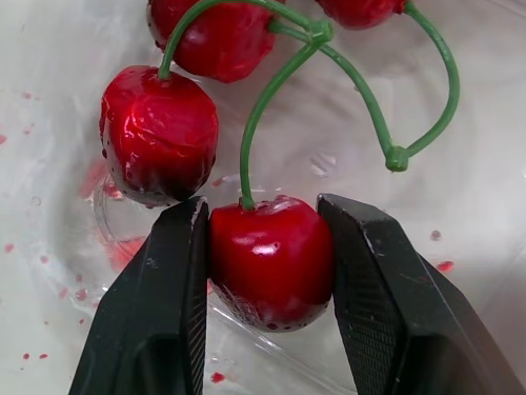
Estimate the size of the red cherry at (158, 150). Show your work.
Real size: about 2.8 cm
Edge pixels: (158, 78), (158, 204)
Size in pixels = 204 - 78 = 126 px
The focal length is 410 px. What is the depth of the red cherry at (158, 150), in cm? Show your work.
Depth = focal length * real size / size in pixels = 410 * 2.8 / 126 = 9.1 cm
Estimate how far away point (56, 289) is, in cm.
13.6
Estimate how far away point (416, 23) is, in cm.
9.8
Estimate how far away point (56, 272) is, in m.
0.135
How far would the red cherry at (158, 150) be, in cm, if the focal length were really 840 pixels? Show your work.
Depth = focal length * real size / size in pixels = 840 * 2.8 / 126 = 18.7 cm
